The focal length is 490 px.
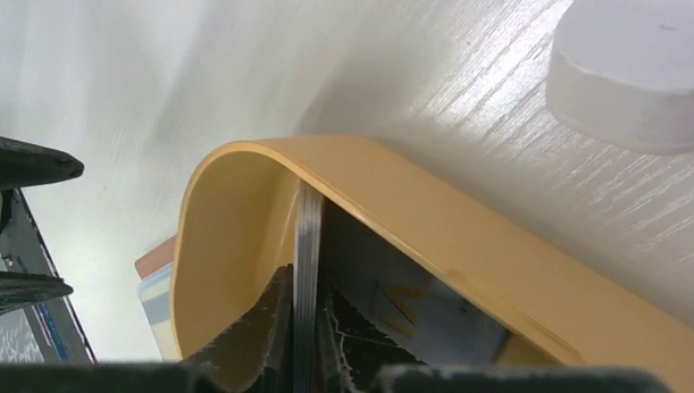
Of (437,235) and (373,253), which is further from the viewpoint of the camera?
(373,253)

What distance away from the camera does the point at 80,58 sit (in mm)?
277

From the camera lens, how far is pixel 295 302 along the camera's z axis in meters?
0.113

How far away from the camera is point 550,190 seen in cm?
11.9

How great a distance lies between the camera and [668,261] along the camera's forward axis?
4.14 inches

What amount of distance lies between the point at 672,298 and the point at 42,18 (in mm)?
357

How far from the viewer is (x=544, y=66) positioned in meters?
0.115

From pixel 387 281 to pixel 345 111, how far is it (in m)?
0.054

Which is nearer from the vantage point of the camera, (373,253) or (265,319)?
(265,319)

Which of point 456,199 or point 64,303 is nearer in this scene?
point 456,199

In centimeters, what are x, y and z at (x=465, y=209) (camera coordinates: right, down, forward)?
(2.7, 0.3, 11.4)

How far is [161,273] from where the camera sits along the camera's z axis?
0.241 meters

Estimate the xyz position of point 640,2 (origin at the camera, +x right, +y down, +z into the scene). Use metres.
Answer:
(0.047, -0.031, 0.083)

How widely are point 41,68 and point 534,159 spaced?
1.093 feet

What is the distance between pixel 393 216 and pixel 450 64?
0.169 feet

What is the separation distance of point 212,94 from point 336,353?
0.145m

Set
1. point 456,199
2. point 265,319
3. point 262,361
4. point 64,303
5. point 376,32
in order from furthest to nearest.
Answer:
point 64,303 → point 376,32 → point 456,199 → point 265,319 → point 262,361

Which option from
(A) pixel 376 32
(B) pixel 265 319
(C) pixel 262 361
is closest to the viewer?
(C) pixel 262 361

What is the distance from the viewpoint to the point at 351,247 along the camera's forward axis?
0.150m

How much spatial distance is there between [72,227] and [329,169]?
29.7 centimetres

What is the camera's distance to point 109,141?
0.885 ft

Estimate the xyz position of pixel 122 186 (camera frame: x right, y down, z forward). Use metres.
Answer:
(-0.127, -0.005, 0.269)

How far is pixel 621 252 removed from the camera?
0.111 meters
